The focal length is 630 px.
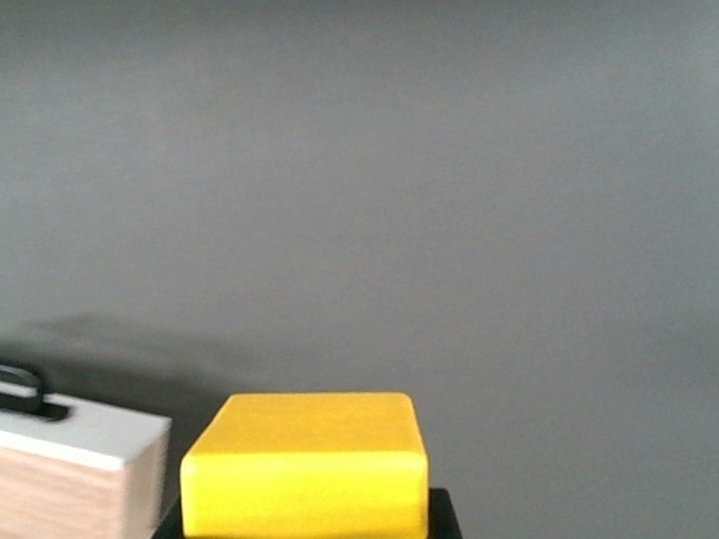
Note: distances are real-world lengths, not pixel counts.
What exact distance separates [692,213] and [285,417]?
1.553 ft

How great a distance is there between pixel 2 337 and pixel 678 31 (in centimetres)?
65.0

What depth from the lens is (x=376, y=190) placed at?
540 mm

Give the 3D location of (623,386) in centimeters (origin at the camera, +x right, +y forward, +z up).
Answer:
(23.1, 55.3, -10.3)

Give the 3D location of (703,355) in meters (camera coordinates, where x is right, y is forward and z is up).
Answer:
(0.293, 0.541, -0.074)

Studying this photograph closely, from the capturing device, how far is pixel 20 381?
1.524 feet

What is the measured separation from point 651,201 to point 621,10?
0.149 metres

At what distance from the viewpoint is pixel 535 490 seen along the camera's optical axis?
579 mm

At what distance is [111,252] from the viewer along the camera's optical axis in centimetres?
57.4

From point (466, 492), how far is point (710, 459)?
8.54 inches

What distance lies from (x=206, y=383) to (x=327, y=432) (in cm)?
47.7

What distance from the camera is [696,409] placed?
0.550 metres

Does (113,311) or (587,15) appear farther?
(113,311)

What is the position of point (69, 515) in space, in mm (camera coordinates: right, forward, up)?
(-236, 494, -200)

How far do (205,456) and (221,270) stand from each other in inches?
17.80

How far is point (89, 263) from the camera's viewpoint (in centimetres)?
57.8

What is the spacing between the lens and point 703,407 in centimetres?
54.9

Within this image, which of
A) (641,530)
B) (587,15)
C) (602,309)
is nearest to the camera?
(587,15)

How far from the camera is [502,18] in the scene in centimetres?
50.6

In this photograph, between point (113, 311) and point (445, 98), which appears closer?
point (445, 98)

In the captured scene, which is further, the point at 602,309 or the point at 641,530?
the point at 641,530

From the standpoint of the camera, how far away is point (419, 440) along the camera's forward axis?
0.442 ft

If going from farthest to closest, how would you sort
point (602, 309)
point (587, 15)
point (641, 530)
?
point (641, 530) → point (602, 309) → point (587, 15)
